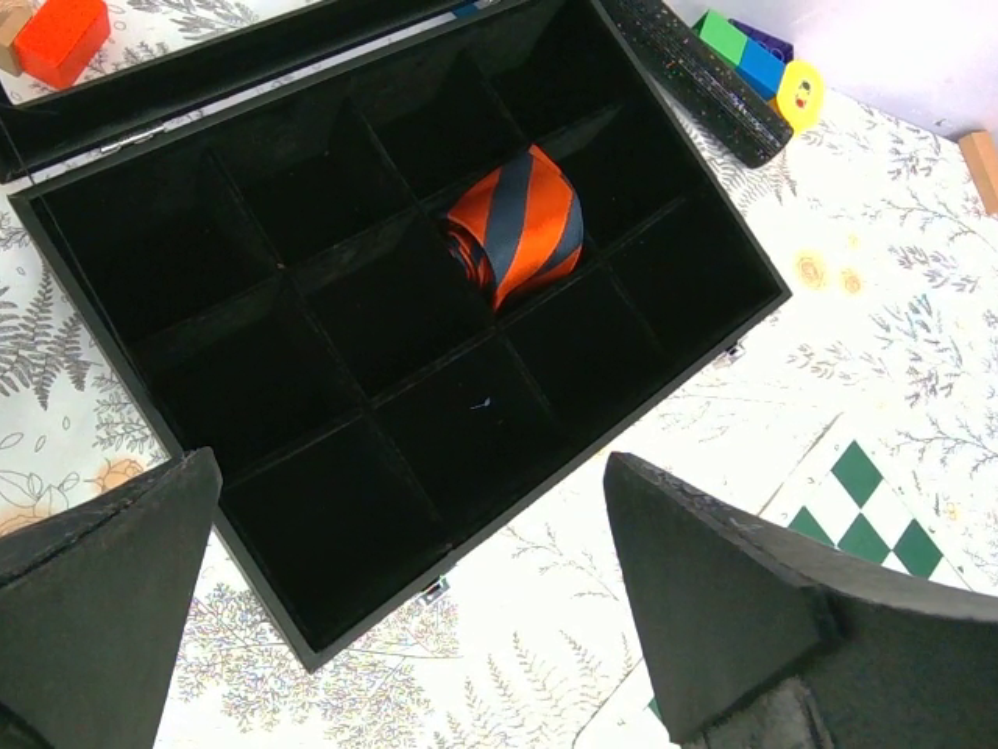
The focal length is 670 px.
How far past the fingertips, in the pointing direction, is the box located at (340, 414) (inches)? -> ~5.2 in
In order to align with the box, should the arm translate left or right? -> left
